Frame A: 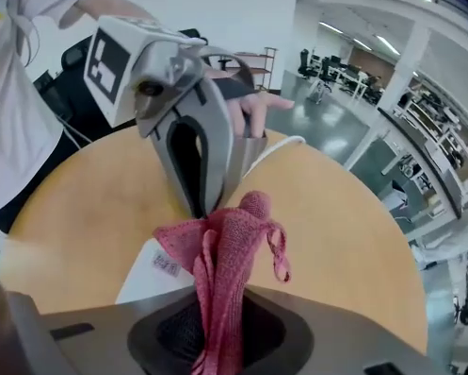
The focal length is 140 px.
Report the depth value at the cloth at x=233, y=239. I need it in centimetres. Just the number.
9.1

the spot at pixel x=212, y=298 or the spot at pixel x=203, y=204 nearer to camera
spot at pixel x=212, y=298

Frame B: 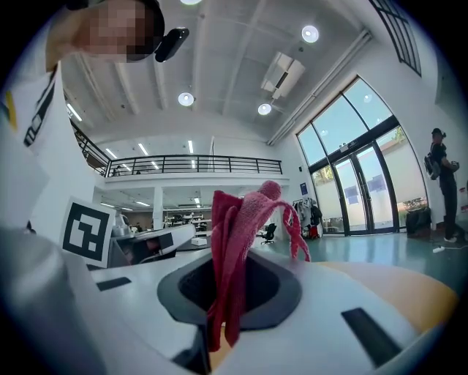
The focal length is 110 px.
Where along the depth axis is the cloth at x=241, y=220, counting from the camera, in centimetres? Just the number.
9.2

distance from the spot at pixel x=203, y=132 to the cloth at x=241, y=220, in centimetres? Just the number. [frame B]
491.7

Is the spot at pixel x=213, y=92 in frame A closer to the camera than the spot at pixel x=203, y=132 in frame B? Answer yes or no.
yes

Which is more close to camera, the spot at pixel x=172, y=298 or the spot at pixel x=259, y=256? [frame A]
spot at pixel x=172, y=298

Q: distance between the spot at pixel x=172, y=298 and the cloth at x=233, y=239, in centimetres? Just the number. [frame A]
5.4

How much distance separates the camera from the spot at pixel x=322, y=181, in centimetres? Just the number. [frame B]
337.8

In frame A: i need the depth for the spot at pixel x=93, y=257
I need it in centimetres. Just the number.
11.4

